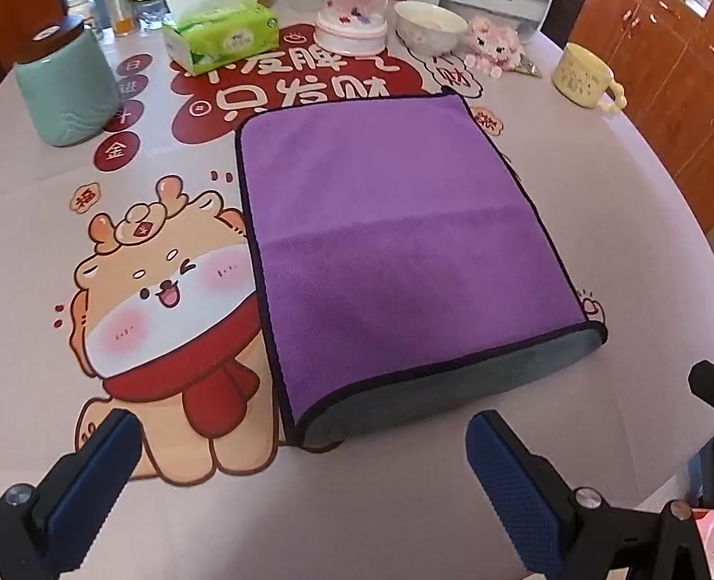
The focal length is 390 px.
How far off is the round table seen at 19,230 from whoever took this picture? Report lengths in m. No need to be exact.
0.28
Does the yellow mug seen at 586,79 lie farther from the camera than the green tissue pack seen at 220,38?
Yes.
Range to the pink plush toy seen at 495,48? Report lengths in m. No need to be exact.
0.47
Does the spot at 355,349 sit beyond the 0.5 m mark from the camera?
No.
